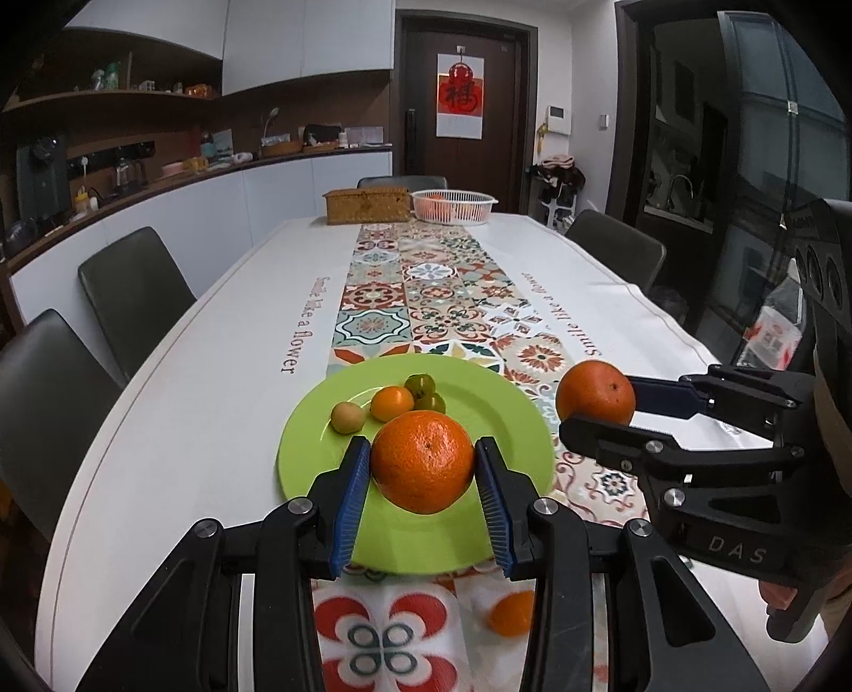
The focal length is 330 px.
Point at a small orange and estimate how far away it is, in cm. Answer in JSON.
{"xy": [392, 402], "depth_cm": 27.0}
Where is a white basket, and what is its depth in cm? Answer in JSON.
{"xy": [451, 207], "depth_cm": 85.0}
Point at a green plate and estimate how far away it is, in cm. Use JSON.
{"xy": [398, 541], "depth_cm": 18.7}
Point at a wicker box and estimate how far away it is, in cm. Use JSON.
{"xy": [371, 205], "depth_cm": 87.5}
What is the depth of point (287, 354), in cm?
37.1
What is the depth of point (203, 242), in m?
1.142
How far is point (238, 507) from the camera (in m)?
0.209
